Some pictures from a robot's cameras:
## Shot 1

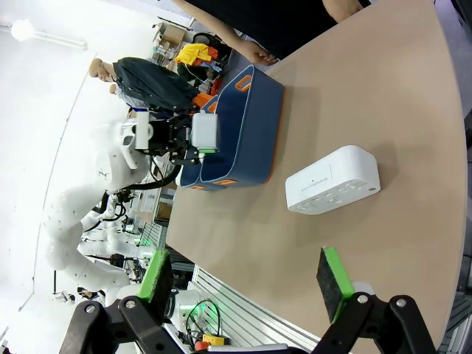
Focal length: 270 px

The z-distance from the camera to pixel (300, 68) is 0.58 meters.
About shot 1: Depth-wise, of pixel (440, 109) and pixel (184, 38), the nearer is pixel (440, 109).
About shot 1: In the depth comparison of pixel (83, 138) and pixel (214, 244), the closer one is pixel (214, 244).
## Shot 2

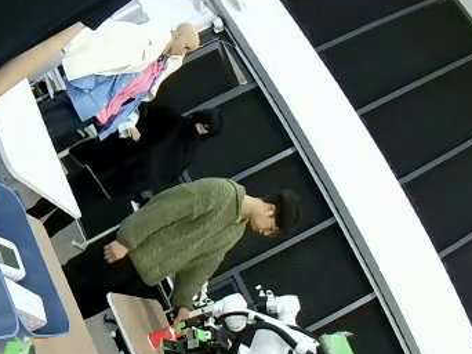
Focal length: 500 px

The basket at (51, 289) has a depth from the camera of 0.81 meters.
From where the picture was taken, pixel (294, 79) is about 4.12 meters away.
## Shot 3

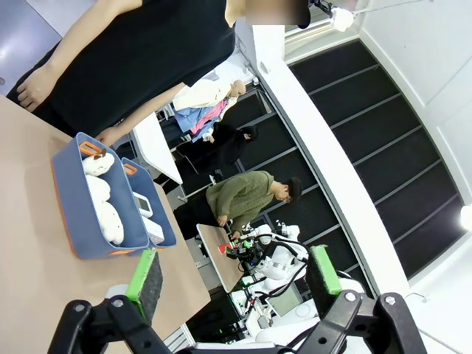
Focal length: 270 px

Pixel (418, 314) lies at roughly 2.90 meters from the camera.
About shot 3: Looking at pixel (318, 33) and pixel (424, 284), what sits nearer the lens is pixel (424, 284).
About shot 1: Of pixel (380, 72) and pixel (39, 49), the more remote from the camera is pixel (39, 49).
